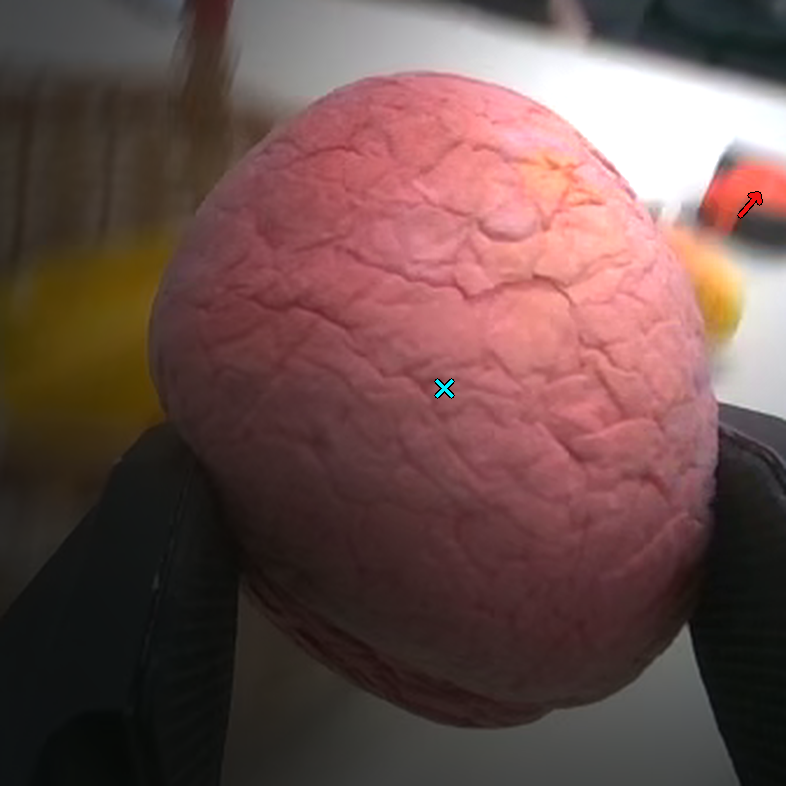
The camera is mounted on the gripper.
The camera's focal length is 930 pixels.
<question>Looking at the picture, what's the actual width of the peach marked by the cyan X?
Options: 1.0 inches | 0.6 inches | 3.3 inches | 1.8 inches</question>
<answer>1.8 inches</answer>
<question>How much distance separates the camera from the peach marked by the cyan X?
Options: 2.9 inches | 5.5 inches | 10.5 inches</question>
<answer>2.9 inches</answer>
